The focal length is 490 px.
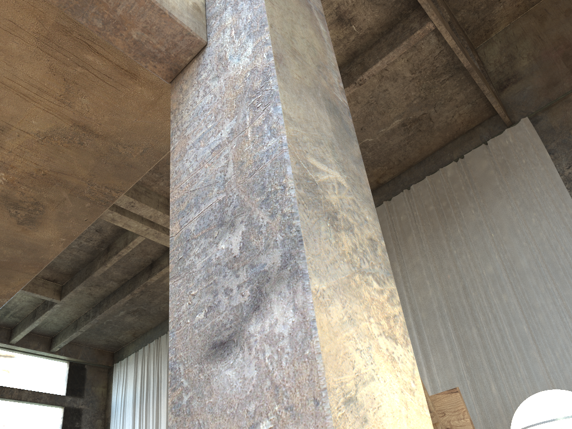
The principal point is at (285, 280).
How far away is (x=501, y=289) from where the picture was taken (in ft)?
32.1

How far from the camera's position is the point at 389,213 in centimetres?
1229

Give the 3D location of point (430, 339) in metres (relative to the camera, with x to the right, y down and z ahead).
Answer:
(3.08, 1.25, 10.42)

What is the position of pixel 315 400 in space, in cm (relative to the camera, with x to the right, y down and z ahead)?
(8, 33, 135)

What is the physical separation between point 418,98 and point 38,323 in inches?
529

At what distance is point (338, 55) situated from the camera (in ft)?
31.2

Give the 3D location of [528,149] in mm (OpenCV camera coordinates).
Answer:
(5092, -2746, 10298)

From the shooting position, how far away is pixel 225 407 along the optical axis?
159 centimetres

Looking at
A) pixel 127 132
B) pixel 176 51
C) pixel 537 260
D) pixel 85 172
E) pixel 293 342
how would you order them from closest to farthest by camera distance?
pixel 293 342 → pixel 176 51 → pixel 127 132 → pixel 85 172 → pixel 537 260

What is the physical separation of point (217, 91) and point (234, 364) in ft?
4.48

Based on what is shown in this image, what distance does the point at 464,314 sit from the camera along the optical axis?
10.1 meters

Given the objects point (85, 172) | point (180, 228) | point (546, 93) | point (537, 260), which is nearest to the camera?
point (180, 228)

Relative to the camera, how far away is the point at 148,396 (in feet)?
55.7

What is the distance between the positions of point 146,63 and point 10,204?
227cm

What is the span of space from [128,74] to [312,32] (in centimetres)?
132

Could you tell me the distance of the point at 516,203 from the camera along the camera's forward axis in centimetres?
1007

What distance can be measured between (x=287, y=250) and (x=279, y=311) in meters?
0.21

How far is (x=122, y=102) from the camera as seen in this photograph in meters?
3.42

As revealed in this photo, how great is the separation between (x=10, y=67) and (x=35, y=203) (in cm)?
134

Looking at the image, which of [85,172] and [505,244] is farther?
[505,244]

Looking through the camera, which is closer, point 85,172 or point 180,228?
point 180,228

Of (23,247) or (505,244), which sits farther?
(505,244)

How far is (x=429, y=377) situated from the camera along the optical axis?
10182 millimetres
